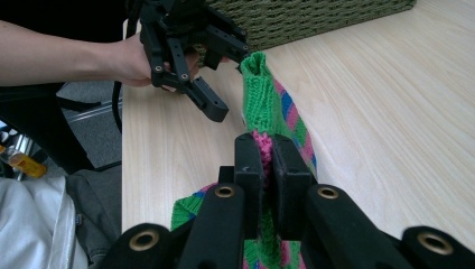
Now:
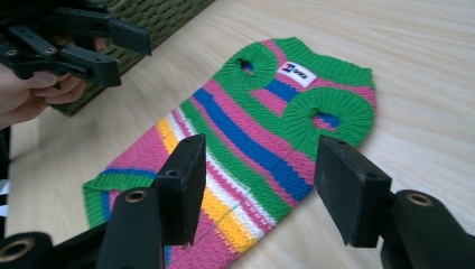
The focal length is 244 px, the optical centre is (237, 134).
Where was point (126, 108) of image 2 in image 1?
hidden
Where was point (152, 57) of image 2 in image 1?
[286, 51]
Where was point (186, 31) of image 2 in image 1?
[324, 41]
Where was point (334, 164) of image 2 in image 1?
on the gripper
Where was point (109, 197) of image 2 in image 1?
hidden
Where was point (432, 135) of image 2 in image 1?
out of view
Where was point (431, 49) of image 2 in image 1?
out of view
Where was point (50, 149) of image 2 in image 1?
[167, 94]
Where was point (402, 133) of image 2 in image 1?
out of view
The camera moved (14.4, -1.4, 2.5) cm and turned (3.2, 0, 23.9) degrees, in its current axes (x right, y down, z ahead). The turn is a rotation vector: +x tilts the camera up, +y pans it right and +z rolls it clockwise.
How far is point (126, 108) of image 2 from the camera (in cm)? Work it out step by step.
Match in image 1: hidden, so can't triangulate
Depth by eye ~ 31.3 cm
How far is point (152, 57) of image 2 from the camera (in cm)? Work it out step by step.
Match in image 1: (286, 51)
Lens distortion: small
Corrected for the turn = (286, 51) rotated by (-3.2, 0, -23.9) degrees = (251, 53)
Disparity in x = 251 - 152 = 99 px
Pixels from centre = 251 - 237 = 14 px
Depth = (focal length * move right - pixels from centre * move ahead) / disparity = (244 * 14.4 - 14 * 2.5) / 99 = (3513.6 - 35) / 99 = 3478.6 / 99 = 35.1 cm
